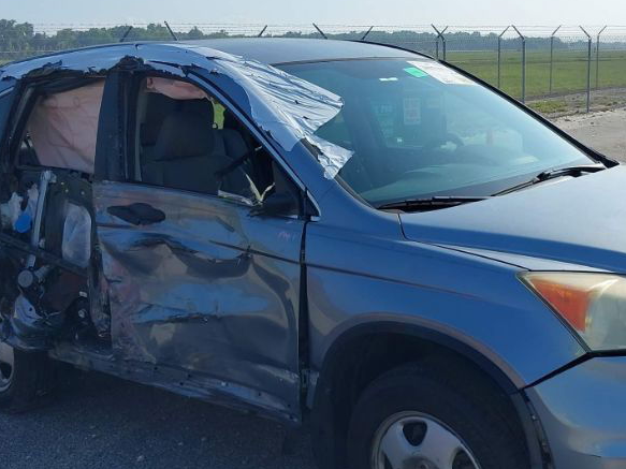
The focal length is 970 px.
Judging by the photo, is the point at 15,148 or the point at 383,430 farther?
the point at 15,148

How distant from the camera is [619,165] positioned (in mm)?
4539

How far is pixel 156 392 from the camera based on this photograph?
5.60 meters

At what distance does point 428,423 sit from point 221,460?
165cm

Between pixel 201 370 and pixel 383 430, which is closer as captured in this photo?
pixel 383 430

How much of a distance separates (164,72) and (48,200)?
3.24 ft

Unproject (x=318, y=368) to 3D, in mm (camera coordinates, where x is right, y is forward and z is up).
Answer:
(21, 3681, -513)

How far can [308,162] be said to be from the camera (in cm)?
378

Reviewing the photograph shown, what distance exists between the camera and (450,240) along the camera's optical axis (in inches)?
131

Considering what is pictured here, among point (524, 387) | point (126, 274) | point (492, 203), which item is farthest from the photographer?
point (126, 274)

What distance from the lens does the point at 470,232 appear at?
334cm

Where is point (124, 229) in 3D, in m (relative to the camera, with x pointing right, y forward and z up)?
(-0.83, 4.40, 0.02)

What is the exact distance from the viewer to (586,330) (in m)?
2.93

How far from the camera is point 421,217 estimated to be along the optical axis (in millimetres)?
3500

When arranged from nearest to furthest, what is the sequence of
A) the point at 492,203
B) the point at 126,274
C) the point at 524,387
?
the point at 524,387 → the point at 492,203 → the point at 126,274

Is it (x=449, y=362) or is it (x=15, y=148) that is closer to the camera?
(x=449, y=362)

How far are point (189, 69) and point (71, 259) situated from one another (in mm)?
1157

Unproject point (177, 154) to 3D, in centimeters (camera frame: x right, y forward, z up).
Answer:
(-57, 424, 34)

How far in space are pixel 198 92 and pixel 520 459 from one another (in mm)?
2195

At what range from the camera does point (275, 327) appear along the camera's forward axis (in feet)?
12.5

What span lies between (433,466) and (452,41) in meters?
22.8

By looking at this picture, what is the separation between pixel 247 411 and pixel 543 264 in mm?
1512

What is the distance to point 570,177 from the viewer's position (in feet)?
13.7
